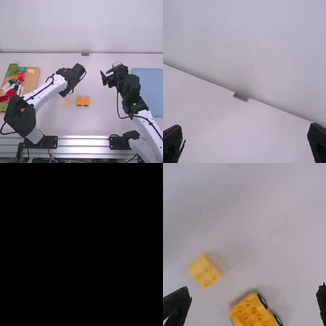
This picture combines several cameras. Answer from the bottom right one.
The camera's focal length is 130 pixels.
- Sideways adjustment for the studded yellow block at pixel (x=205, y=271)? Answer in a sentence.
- To line the gripper up with the studded yellow block at pixel (x=205, y=271), it needs to move 0.073m to the left.
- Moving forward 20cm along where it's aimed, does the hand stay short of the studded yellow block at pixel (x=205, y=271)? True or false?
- false
